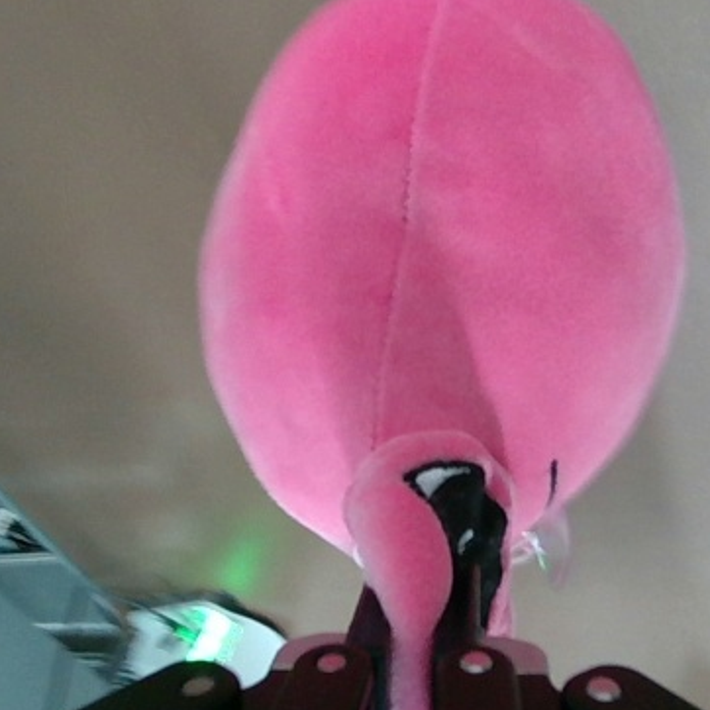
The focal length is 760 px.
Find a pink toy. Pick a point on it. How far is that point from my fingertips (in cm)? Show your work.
Where the fingertips would meet: at (422, 639), depth ≈ 16.4 cm
Pink toy: at (440, 275), depth ≈ 18.1 cm
Ahead = object depth - fingertip depth = 18.1 - 16.4 = 1.7 cm
Right of the fingertips ≈ 0.3 cm
Down from the fingertips ≈ -8.0 cm
Total distance = √(ahead² + right² + down²) = √(1.7² + 0.3² + (-8.0)²) = 8.2 cm
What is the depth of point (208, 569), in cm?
95.7
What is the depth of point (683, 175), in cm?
51.7
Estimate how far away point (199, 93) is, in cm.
52.6
